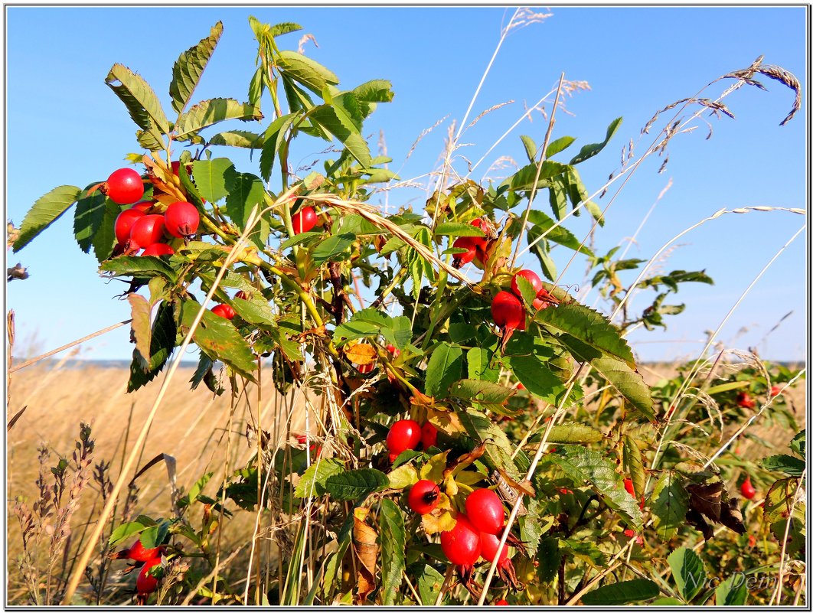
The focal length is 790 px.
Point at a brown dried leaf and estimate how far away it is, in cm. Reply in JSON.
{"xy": [364, 553], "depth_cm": 30.8}
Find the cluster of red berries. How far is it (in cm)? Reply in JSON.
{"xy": [145, 218], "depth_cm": 29.3}
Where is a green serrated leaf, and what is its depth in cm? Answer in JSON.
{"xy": [391, 550], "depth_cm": 29.5}
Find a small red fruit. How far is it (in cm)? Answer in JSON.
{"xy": [461, 542], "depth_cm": 28.6}
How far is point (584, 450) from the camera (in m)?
0.331
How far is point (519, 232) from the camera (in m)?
0.357
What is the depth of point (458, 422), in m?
0.301
